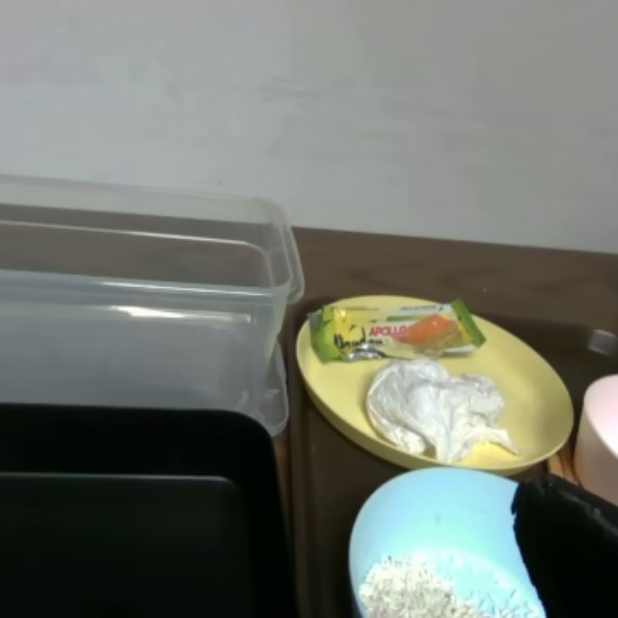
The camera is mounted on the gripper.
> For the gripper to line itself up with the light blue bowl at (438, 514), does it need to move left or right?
right
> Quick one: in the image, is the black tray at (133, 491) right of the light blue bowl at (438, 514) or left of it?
left
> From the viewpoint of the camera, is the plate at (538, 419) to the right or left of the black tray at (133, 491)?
right
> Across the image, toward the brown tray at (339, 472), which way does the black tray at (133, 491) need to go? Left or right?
right
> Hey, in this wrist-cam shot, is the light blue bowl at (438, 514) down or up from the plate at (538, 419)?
down
